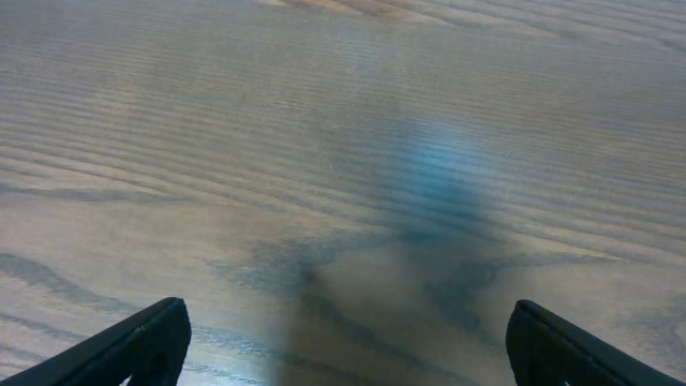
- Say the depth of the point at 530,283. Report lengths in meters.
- 0.193 m.
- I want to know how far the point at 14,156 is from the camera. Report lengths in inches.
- 8.7 in.
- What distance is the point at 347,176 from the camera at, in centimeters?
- 22.0 cm.
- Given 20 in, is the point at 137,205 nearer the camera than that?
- Yes.
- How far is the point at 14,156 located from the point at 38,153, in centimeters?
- 1.4 cm.
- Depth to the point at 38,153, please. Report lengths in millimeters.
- 223 mm.
